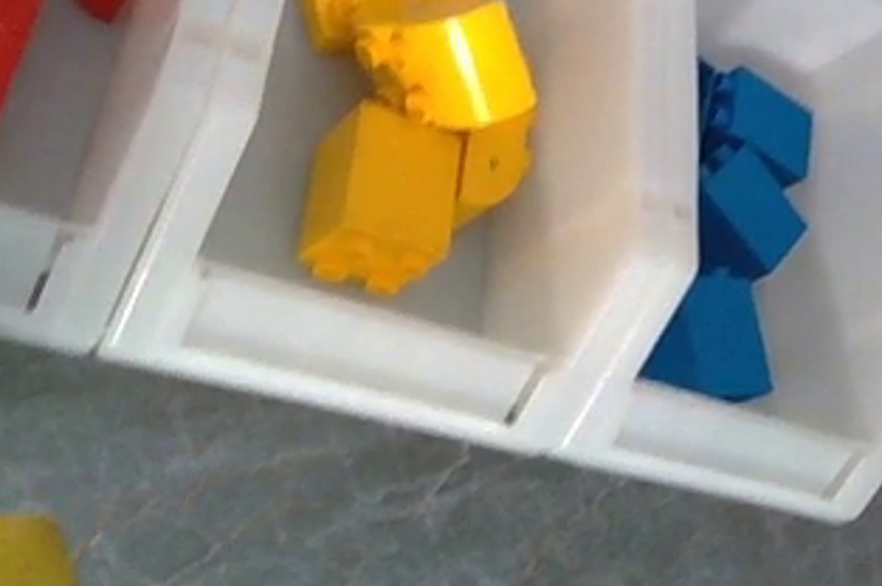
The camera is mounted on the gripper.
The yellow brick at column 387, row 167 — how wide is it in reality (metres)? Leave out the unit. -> 0.040
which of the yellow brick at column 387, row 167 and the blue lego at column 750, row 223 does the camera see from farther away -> blue lego
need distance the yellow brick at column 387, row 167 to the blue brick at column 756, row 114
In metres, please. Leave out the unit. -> 0.157
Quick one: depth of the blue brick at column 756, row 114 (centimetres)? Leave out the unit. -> 40.7
